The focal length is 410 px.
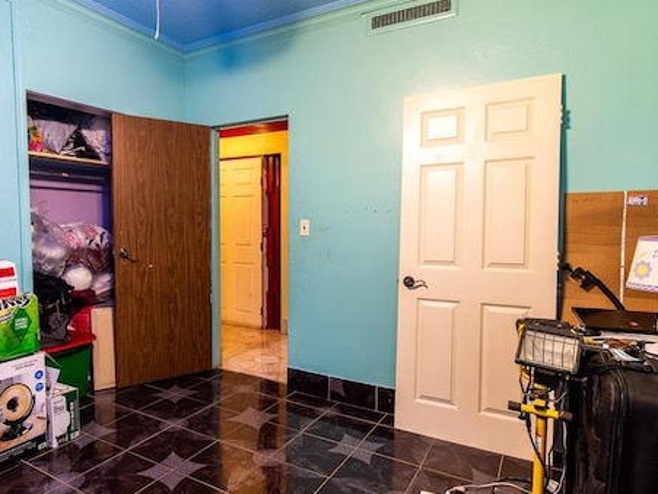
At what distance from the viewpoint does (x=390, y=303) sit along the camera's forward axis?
2868mm

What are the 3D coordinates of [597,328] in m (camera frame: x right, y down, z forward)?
(1.14, 0.35, 1.92)

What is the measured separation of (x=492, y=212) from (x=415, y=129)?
0.68 m

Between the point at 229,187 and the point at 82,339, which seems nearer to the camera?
the point at 82,339

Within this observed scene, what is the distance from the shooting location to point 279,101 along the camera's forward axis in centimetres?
317

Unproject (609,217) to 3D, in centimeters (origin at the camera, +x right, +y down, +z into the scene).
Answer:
(145, -15, 236)

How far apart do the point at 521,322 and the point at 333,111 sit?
186 centimetres

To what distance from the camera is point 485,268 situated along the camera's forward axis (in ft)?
8.15

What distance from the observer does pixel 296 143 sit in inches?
123

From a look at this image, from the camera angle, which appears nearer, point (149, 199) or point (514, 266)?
point (514, 266)

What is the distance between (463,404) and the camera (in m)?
2.52

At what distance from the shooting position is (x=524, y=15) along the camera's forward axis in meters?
2.50

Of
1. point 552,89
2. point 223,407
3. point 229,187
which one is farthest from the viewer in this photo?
point 229,187

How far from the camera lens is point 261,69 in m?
3.23

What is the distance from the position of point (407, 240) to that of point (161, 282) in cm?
196

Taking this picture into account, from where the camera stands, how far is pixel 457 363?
8.32ft

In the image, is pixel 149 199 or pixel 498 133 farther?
pixel 149 199

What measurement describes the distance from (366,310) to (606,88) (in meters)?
1.83

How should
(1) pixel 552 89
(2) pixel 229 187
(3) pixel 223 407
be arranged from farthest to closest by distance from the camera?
(2) pixel 229 187 → (3) pixel 223 407 → (1) pixel 552 89

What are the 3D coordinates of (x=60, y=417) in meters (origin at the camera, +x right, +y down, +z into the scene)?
(-1.53, 0.97, 2.20)

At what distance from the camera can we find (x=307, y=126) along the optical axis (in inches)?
121

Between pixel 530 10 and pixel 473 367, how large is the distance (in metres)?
2.04

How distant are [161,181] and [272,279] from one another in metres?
2.21
